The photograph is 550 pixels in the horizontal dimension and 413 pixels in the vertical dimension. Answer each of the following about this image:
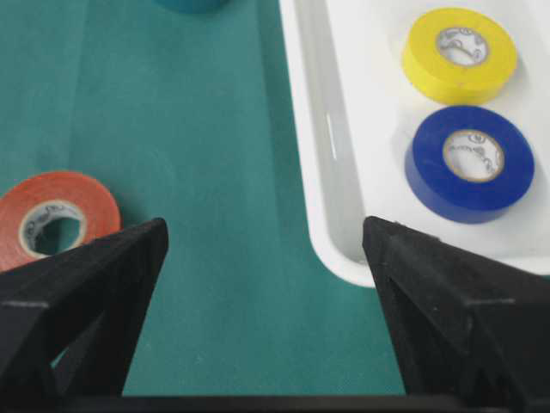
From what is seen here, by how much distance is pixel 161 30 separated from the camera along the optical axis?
39.8 cm

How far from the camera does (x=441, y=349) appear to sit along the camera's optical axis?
0.392 ft

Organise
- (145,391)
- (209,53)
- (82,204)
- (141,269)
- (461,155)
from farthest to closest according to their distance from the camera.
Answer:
(209,53) > (461,155) > (82,204) > (145,391) > (141,269)

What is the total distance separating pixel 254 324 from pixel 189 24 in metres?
0.22

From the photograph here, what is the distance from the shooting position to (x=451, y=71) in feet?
1.20

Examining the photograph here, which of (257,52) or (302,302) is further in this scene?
(257,52)

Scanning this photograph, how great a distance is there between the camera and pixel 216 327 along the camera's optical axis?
0.30 meters

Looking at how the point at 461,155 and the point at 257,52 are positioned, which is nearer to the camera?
the point at 461,155

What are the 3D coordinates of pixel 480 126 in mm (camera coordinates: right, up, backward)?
(131, 55, -348)

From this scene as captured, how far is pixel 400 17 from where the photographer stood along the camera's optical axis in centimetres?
41.2

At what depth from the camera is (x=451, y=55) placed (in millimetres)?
385

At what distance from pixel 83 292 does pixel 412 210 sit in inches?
10.47

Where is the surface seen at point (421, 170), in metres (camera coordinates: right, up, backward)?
(0.090, 0.026, -0.333)

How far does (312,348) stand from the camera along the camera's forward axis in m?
0.30

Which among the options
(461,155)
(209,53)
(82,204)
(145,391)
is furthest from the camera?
(209,53)

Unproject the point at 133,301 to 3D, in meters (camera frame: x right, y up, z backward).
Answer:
(-0.033, -0.021, -0.136)

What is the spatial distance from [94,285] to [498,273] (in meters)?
0.08

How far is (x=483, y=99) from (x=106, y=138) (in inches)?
9.79

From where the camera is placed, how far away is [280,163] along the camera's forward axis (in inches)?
13.89

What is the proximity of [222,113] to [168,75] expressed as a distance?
4.8 centimetres

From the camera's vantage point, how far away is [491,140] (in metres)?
0.34

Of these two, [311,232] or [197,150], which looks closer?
[311,232]
